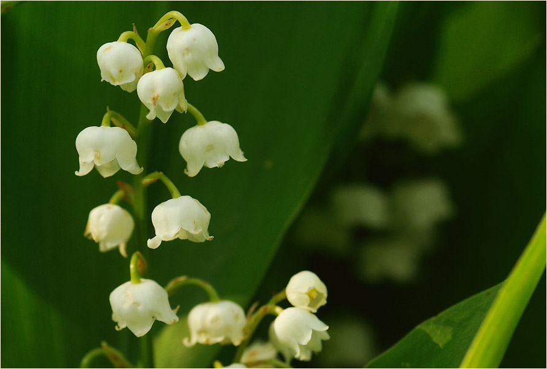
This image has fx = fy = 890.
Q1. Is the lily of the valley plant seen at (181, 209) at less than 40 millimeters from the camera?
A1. No

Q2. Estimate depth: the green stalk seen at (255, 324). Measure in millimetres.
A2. The green stalk seen at (255, 324) lies at roughly 117 millimeters from the camera.

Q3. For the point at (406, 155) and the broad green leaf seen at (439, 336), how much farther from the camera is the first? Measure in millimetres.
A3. The depth of the point at (406, 155) exceeds that of the broad green leaf seen at (439, 336) by 62 millimeters.

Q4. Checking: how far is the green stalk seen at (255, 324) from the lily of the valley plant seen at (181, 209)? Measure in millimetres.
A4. From the green stalk seen at (255, 324) to the lily of the valley plant seen at (181, 209) it is 22 millimeters.

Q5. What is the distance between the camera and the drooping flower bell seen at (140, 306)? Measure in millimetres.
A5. The distance from the camera to the drooping flower bell seen at (140, 306) is 106 millimeters.

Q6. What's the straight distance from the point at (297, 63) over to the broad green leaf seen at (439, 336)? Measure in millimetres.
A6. Measured in 3D, the distance from the point at (297, 63) to the broad green leaf seen at (439, 336) is 47 millimeters.

